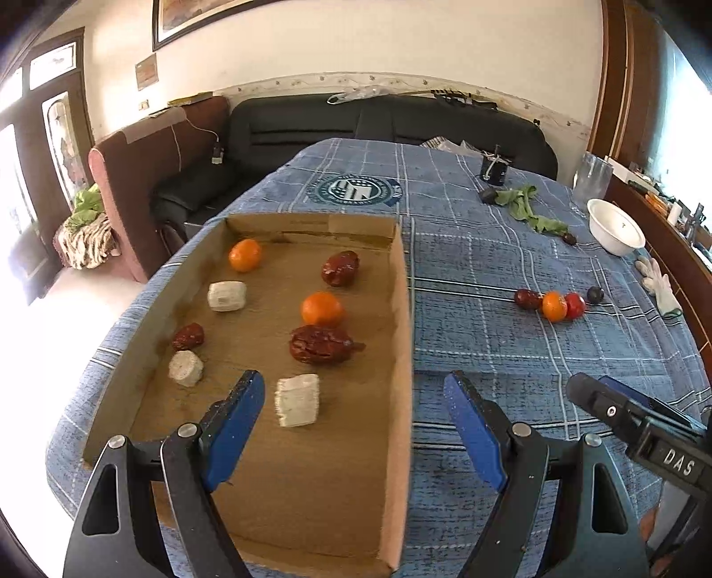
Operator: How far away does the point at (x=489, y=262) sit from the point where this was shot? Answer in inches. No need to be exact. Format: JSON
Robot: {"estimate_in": 12}
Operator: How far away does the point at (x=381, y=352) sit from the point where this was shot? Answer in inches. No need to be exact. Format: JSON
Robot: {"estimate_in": 8}
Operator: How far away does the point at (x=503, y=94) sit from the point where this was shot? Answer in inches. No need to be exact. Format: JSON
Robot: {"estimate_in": 40}
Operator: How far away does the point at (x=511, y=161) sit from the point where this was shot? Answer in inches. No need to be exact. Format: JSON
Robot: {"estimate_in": 43}
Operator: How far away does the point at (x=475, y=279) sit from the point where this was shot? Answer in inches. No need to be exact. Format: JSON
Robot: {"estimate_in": 11}
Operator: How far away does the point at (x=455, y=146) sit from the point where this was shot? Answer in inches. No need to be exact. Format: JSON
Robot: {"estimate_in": 34}
